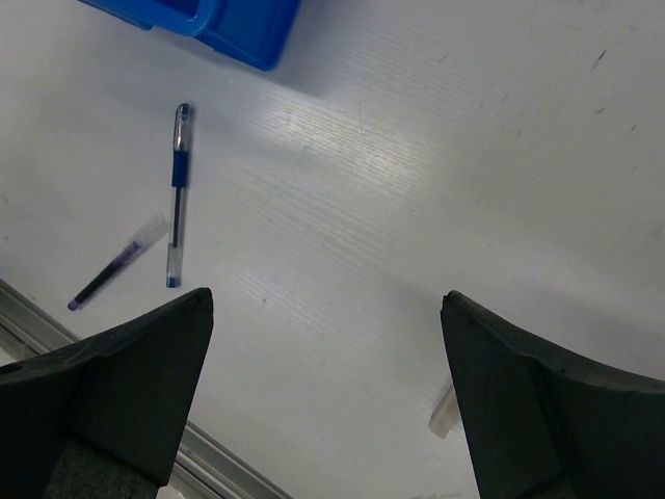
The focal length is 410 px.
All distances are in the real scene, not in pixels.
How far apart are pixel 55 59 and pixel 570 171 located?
43.5cm

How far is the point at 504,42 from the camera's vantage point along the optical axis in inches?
9.55

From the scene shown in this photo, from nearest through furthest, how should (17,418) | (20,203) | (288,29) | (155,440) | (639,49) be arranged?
(17,418) → (155,440) → (639,49) → (288,29) → (20,203)

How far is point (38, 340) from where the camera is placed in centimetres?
41.1

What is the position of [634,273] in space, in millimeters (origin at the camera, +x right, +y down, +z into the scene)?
(167, 16, 231)

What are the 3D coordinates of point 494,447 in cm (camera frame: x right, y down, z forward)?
(3.7, 4.9, 9.8)

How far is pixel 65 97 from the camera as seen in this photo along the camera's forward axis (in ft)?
1.206

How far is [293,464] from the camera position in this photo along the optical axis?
12.65 inches

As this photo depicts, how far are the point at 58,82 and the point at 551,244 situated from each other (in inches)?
16.99

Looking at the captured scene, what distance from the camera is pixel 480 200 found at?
0.255 m

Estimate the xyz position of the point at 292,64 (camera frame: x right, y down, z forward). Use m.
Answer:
(-0.035, -0.130, 0.290)

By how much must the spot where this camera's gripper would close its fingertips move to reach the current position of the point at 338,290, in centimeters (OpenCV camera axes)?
(0.3, 1.2, 14.4)

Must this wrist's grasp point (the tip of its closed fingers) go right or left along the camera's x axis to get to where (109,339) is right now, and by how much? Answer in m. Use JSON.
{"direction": "left", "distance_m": 0.049}

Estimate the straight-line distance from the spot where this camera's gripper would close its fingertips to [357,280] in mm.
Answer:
140

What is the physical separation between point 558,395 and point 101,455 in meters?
0.088

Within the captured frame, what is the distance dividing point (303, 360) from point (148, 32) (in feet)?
0.958

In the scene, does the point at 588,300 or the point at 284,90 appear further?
the point at 284,90

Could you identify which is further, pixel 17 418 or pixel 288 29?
pixel 288 29

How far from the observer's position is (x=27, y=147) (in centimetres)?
39.1

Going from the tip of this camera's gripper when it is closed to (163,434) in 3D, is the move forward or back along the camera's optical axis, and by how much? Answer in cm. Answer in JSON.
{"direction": "back", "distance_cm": 3.9}

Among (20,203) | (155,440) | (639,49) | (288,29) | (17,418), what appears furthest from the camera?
(20,203)

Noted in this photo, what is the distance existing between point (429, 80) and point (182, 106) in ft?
0.627

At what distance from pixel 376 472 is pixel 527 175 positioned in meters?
0.232

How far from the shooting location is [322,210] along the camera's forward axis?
292 mm

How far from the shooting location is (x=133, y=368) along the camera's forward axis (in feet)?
0.307

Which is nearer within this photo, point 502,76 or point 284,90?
point 502,76

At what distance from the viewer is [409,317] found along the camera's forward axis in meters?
0.277
